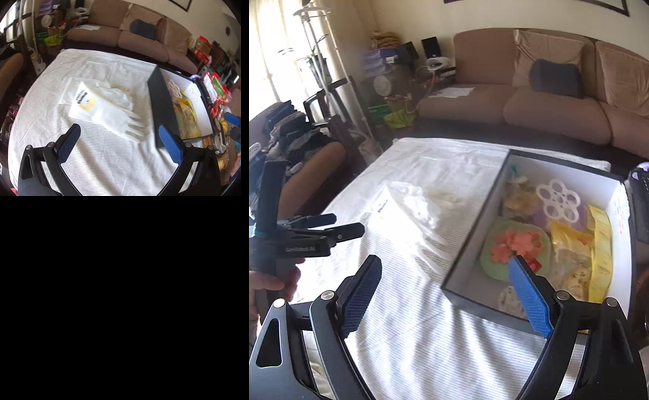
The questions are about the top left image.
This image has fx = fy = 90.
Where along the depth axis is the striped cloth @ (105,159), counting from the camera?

roughly 22.2 centimetres

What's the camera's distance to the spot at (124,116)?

roughly 27.5 centimetres

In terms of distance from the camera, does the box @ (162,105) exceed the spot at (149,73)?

no

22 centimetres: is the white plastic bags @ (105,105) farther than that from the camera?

yes

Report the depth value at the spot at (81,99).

roughly 27.7 centimetres

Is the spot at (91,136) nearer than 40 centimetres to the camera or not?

yes

